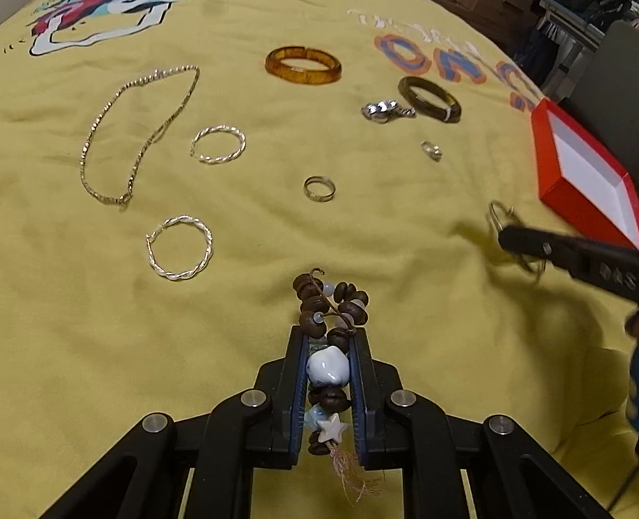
Which is the more distant of the yellow bedspread at (60, 315) and the spot at pixel (531, 19)?
A: the spot at pixel (531, 19)
B: the yellow bedspread at (60, 315)
A
I need to know if the spot at pixel (113, 194) is closer than 30 centimeters to the camera.
A: No
B: Yes
B
What distance separates the yellow bedspread at (60, 315) from the spot at pixel (531, 19)?
A: 448 centimeters
B: 54 centimeters
C: 222 centimeters
D: 110 centimeters
C
Distance of the spot at pixel (364, 15) from the lens?
A: 42 centimeters
B: 73 centimeters
C: 127 centimeters
D: 24 centimeters
A
How far is the spot at pixel (241, 371) from where the picture was taken?
A: 15 centimeters
B: 23 centimeters
A
